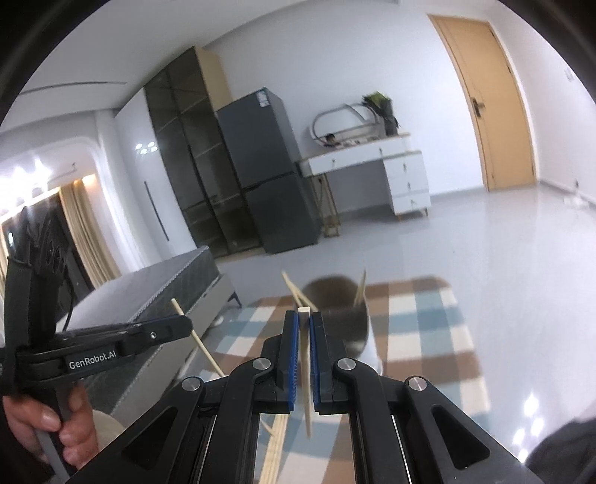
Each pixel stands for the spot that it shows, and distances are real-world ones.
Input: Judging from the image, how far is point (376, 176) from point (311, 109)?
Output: 92 cm
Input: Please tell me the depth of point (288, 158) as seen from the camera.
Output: 166 cm
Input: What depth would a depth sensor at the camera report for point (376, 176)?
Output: 210 cm
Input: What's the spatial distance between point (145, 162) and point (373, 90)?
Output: 251 cm
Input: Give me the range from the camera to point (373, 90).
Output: 168 cm
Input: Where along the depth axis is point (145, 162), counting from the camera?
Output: 196 cm
